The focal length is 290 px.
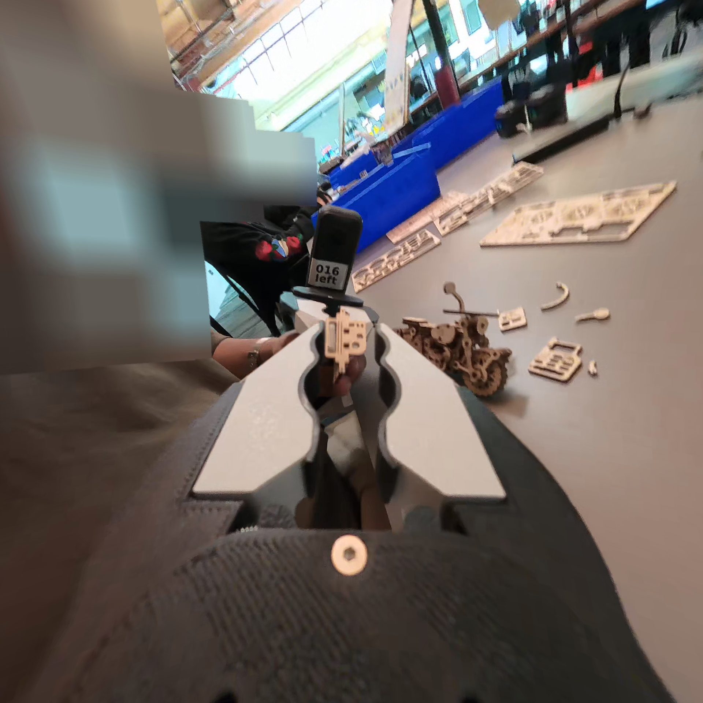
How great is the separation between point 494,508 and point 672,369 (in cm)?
20.3

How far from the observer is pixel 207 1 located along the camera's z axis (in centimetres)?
425.1

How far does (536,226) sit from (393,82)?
1.257 m

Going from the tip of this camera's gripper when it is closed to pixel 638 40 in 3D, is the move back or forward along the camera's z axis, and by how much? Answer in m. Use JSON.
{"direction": "forward", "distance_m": 1.432}

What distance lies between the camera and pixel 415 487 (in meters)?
0.068

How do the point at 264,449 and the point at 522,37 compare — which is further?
the point at 522,37

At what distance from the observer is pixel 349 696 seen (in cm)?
3.7

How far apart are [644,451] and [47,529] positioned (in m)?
0.311

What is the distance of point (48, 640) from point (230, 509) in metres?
0.158

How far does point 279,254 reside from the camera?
113.2cm

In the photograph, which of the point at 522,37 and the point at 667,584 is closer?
the point at 667,584

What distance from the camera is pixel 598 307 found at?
0.238 metres

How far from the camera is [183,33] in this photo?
4405mm

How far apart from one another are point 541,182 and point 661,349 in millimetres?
380

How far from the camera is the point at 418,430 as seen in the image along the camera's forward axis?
0.078 metres

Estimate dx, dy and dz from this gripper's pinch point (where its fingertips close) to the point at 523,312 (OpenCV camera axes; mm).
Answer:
(161, -22, 124)

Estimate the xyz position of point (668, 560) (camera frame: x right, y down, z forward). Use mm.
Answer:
(136, 90, 127)

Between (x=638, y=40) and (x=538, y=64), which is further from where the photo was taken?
(x=538, y=64)

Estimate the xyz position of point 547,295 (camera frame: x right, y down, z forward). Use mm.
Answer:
(184, -53, 278)

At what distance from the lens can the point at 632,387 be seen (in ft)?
0.601

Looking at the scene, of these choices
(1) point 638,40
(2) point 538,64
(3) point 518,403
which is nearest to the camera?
(3) point 518,403

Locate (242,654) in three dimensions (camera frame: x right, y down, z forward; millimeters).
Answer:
(-15, 41, 40)

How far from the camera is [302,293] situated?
0.276m

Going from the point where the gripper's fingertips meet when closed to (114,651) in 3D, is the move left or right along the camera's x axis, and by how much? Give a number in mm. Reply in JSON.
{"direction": "left", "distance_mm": 32}

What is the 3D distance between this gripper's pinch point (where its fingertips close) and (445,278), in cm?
29.3

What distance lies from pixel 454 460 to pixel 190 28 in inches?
274.13

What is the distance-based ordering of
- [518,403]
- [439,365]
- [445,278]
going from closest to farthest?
[518,403]
[439,365]
[445,278]
